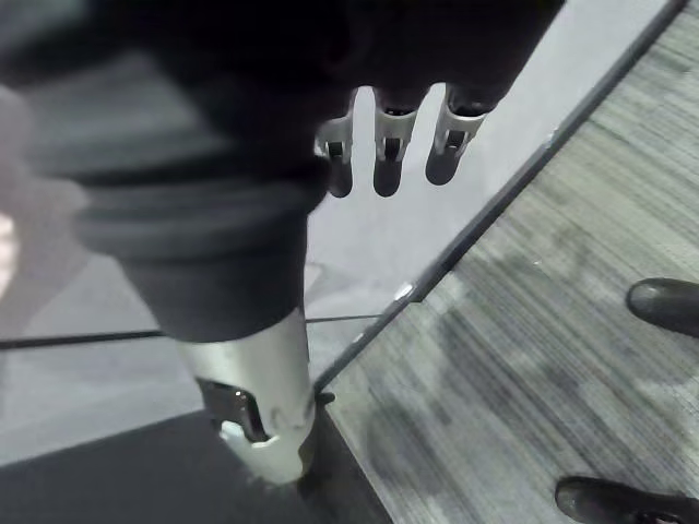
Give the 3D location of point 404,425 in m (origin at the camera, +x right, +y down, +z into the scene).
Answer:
(0.131, 0.314, 0.684)

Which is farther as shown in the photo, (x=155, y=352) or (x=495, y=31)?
(x=155, y=352)

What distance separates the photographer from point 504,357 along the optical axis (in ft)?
1.96

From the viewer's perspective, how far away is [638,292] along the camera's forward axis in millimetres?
504

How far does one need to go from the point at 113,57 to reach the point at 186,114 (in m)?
0.01

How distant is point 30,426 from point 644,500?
755mm

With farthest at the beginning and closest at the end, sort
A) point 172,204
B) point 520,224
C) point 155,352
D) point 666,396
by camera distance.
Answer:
point 520,224, point 666,396, point 155,352, point 172,204

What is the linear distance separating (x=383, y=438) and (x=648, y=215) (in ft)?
2.05

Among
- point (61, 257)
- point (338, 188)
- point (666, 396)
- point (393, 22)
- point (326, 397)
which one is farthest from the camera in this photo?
point (326, 397)

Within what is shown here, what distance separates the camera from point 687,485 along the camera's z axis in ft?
1.44

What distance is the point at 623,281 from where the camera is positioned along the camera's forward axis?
521 mm

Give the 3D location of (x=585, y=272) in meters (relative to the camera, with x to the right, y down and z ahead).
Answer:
(0.408, -0.003, 0.550)

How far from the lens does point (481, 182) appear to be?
0.54 metres

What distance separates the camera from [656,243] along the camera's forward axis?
506 mm

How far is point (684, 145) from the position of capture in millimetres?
505

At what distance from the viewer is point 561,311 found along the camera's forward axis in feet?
1.84

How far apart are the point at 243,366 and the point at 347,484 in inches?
26.12

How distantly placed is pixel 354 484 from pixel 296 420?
0.61 m

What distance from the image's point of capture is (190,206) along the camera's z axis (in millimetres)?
80

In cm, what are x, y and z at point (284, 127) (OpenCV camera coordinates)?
(-1.0, -2.7, 6.0)

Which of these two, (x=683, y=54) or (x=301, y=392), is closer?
(x=301, y=392)

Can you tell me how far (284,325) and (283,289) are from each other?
2.4 cm

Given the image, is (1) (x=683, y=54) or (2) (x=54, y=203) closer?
(2) (x=54, y=203)
